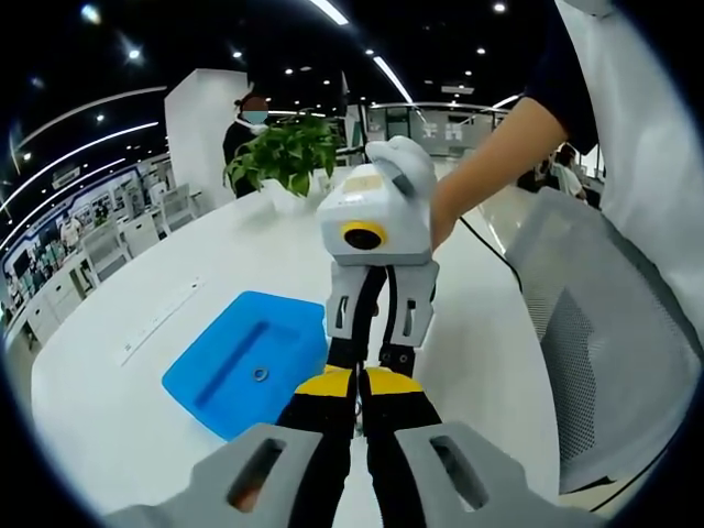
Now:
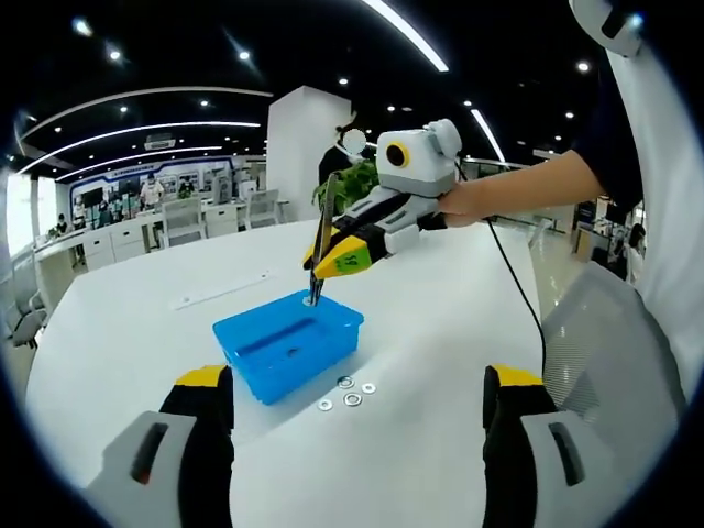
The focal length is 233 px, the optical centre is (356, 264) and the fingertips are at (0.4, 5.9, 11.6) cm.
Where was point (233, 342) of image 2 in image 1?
[189, 391]
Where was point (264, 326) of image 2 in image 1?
[216, 353]
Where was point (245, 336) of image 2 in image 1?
[199, 376]
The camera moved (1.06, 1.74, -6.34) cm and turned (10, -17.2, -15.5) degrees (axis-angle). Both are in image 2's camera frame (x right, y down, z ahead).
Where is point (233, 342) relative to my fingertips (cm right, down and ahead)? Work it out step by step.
In image 1: (189, 391)
Lens distortion: too large to triangulate
Estimated depth: about 27.0 cm
Right of the camera: about -16.6 cm
Down from the camera: about 10.6 cm
From the fingertips = (right, down, depth) - fingertips = (-16.6, 10.6, 27.0) - (0.4, 5.9, 11.6) = (-17.0, 4.7, 15.4) cm
Would the fingertips close on that exact spot? no
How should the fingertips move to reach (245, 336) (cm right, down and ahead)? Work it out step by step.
In image 1: (199, 376)
Lens distortion: too large to triangulate
Estimated depth: about 28.5 cm
Right of the camera: about -15.4 cm
Down from the camera: about 9.9 cm
From the fingertips = (right, down, depth) - fingertips = (-15.4, 9.9, 28.5) - (0.4, 5.9, 11.6) = (-15.8, 4.0, 16.9) cm
Would the fingertips close on that exact spot? no
